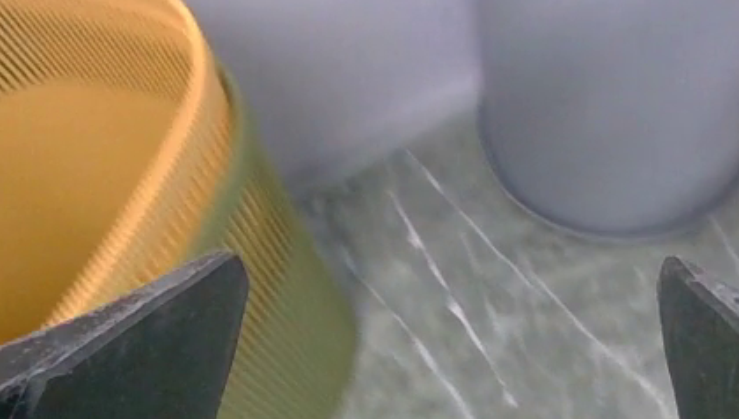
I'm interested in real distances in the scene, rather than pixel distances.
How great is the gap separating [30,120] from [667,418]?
469 mm

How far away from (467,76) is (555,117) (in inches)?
7.85

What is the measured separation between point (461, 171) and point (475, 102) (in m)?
0.07

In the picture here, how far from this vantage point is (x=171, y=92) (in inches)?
17.59

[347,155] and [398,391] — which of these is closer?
[398,391]

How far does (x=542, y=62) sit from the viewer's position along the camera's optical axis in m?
0.48

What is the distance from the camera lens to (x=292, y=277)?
46.6cm

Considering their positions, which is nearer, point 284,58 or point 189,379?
point 189,379

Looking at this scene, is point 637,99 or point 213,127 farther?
point 637,99

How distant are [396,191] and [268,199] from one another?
278mm

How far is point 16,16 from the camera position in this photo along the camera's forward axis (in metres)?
0.43

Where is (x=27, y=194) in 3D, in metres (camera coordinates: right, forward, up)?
(-0.222, 0.537, 0.011)

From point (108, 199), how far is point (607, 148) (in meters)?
0.35

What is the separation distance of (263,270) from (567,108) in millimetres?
229

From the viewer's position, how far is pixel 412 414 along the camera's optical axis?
0.58 m

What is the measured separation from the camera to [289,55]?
0.60m

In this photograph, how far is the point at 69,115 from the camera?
495 millimetres

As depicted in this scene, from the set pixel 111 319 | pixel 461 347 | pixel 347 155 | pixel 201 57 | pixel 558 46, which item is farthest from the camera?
pixel 347 155

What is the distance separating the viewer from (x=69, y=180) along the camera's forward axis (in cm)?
53.6

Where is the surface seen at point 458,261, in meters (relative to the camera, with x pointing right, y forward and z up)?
(0.076, 0.630, -0.043)

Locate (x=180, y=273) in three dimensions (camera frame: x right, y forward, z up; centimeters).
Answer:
(-3.1, 13.3, -1.1)

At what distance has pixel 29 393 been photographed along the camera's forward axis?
0.287ft

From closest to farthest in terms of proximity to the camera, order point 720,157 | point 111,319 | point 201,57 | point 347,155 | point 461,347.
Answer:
point 111,319 < point 201,57 < point 720,157 < point 461,347 < point 347,155
